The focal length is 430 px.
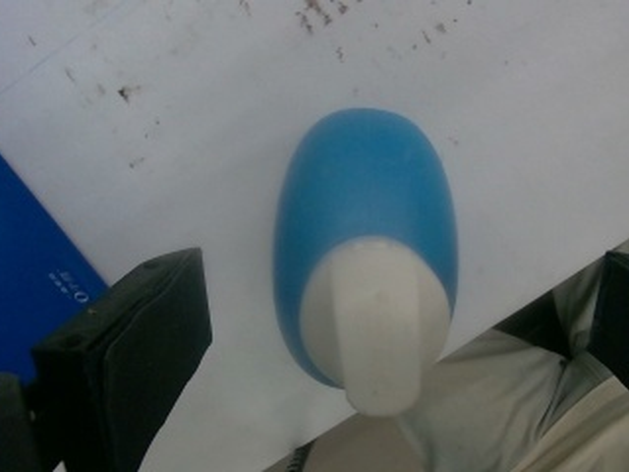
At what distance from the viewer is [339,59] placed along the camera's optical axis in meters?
0.258

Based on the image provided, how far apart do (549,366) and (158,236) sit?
0.421 m

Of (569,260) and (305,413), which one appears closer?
(569,260)

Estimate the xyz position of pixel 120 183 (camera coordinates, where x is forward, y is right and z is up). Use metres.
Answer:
(0.278, -0.120, 0.032)

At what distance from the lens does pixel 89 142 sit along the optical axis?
0.901ft

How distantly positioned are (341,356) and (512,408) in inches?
15.84

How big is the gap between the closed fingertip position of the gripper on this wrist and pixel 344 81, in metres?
0.180

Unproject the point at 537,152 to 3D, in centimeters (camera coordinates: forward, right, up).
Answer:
(26.1, 14.3, 5.4)

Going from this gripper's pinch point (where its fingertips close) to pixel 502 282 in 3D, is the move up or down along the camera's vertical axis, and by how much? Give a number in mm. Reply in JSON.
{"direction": "down", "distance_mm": 24}

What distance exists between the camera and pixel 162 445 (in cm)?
31.1

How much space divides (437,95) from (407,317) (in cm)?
21.2

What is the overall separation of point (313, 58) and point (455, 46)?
0.087m

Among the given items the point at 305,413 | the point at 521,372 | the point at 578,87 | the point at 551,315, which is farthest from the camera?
the point at 551,315

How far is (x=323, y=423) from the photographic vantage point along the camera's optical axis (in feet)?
0.991

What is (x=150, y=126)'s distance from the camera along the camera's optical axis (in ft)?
0.889

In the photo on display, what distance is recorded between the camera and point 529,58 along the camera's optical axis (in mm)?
251

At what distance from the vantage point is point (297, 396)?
11.79 inches

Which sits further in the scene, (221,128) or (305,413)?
(305,413)

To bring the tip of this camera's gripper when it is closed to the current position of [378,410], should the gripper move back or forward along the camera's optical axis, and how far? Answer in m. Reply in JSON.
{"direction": "back", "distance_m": 0.026}

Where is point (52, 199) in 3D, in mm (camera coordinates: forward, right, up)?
(282, -163, 23)

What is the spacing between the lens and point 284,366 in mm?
296

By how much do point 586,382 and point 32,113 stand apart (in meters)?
0.525

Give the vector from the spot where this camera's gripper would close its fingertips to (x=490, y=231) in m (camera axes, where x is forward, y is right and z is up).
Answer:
(0.160, 0.095, 0.011)

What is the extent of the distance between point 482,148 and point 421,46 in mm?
73

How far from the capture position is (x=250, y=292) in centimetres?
28.7

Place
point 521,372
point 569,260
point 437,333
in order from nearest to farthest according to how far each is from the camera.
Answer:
1. point 437,333
2. point 569,260
3. point 521,372

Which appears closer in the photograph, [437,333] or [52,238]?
[437,333]
